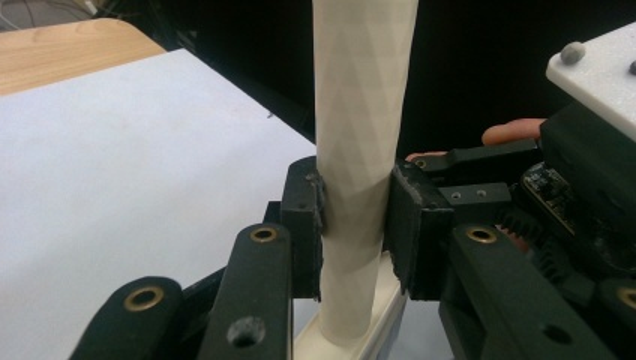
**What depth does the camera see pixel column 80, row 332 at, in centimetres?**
I'd say 17 cm.

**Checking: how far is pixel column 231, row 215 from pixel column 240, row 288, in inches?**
About 8 in, straight-line.

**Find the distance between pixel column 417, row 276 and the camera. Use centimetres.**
Maybe 8 cm.

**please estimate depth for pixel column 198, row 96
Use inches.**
12 in or so.

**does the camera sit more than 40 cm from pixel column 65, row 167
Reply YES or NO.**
NO

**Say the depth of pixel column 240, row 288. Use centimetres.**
Around 6 cm.

